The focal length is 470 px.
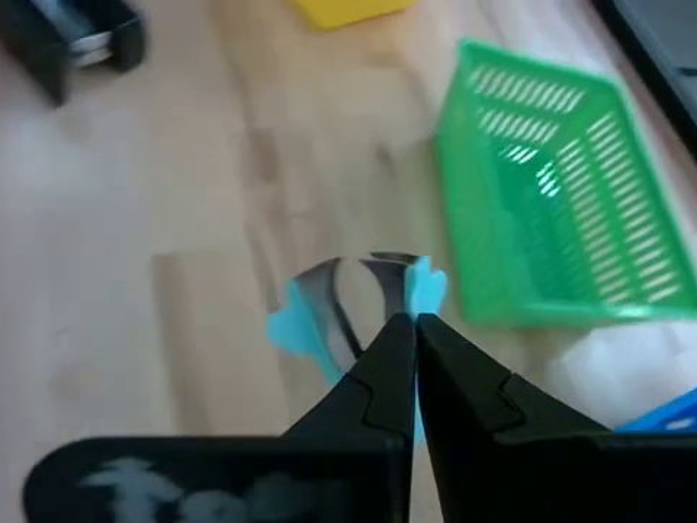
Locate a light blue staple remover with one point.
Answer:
[310, 314]

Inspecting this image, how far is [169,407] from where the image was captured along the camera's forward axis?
18.1 cm

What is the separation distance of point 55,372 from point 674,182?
1.330 feet

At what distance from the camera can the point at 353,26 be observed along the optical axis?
0.307 metres

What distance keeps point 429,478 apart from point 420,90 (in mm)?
226

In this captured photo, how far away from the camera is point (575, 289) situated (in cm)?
26.8

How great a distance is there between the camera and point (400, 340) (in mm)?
89

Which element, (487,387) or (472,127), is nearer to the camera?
(487,387)

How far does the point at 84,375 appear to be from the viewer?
177 millimetres

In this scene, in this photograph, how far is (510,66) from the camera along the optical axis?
0.250 m

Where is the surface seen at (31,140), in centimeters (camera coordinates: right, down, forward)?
(-13.6, -5.2, 21.0)

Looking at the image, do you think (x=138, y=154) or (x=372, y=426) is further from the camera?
(x=138, y=154)

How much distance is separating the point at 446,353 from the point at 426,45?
29.3cm

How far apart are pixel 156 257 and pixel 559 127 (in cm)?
24.5

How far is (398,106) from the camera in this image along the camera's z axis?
28.8 cm

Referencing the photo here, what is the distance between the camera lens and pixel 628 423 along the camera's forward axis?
23.7 cm

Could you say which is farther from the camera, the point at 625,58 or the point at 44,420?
the point at 625,58

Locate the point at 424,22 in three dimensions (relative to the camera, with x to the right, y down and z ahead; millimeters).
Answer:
(55, -170, 334)
